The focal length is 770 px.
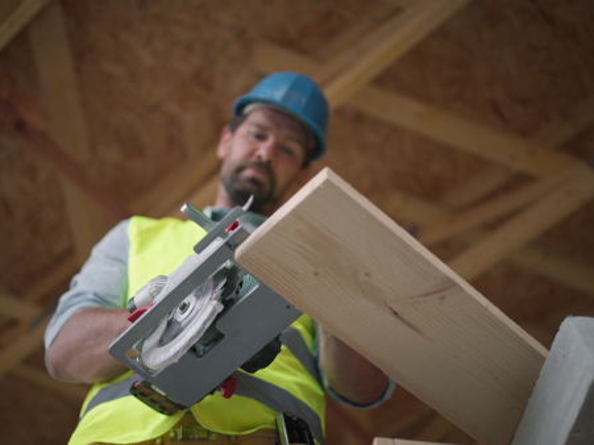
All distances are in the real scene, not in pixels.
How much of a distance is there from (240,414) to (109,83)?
70.4 inches

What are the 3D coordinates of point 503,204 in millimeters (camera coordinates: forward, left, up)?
(3209, -861, 74)

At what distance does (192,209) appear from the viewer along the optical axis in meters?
1.29

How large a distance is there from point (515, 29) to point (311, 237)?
90.5 inches

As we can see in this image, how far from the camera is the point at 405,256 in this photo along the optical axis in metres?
0.99

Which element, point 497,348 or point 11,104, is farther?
point 11,104

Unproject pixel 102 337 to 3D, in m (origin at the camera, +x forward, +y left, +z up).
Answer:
(1.75, 0.45, -0.26)

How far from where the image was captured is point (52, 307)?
3246 millimetres

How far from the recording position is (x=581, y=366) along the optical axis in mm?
939

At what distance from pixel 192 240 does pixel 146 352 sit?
0.85 metres

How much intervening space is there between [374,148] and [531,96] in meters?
0.66

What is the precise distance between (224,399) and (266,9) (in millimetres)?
1782

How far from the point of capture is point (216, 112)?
3160mm

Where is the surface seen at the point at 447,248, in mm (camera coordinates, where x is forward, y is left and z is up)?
(3425, -669, -114)

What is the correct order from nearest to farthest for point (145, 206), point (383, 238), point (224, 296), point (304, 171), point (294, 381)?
point (383, 238), point (224, 296), point (294, 381), point (304, 171), point (145, 206)

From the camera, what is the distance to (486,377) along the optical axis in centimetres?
108

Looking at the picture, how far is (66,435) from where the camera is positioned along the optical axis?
3486 millimetres

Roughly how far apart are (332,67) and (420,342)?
212 centimetres

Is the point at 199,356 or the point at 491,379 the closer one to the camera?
the point at 491,379

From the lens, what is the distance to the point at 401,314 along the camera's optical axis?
3.37 ft

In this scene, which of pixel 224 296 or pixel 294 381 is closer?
pixel 224 296

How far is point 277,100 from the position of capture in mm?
2601

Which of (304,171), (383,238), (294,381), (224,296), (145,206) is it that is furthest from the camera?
(145,206)
